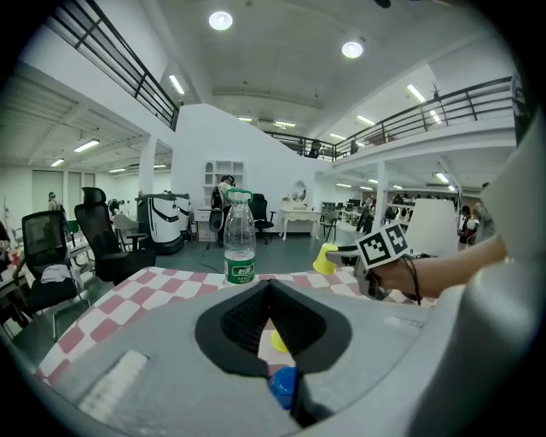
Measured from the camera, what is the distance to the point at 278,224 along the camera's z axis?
350.8 centimetres

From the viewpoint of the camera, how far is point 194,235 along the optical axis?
2698 mm

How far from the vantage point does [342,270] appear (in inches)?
21.72

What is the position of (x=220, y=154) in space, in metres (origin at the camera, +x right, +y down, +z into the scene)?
(-1.196, -1.526, 2.945)

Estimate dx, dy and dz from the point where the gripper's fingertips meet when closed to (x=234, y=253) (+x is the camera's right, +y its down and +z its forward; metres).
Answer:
(-0.093, 0.040, 0.196)

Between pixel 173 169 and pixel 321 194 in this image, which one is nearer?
pixel 173 169

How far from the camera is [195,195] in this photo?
2.966m

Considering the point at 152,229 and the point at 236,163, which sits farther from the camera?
the point at 236,163

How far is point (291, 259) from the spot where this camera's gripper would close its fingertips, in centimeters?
230.7

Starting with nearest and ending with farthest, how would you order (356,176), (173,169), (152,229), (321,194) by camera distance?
1. (152,229)
2. (173,169)
3. (356,176)
4. (321,194)

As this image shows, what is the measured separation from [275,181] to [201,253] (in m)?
2.418

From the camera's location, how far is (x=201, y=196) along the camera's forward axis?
9.813 ft

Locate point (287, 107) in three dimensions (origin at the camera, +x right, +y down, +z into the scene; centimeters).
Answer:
(94.6, -557.7, 543.0)

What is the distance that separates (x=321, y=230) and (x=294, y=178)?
2075mm

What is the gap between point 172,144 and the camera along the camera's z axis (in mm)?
2703

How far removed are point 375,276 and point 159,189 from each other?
6.710 m

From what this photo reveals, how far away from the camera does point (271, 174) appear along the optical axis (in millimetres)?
3264

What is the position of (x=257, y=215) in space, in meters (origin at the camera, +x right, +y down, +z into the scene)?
(-0.286, -0.013, 3.222)

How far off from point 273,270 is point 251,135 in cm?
316.3

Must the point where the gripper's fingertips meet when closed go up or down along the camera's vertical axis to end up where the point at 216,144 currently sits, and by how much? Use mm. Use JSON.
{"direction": "up", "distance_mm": 1852}

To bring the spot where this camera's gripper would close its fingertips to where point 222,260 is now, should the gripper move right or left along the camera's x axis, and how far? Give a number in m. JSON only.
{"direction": "left", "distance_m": 0.778}

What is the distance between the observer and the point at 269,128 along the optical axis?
6831 millimetres

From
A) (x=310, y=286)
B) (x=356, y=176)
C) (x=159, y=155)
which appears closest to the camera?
(x=310, y=286)

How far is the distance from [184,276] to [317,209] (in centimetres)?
654.1

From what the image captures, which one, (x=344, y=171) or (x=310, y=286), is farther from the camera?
(x=344, y=171)

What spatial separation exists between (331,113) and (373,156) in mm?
3417

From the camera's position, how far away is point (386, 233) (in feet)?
0.608
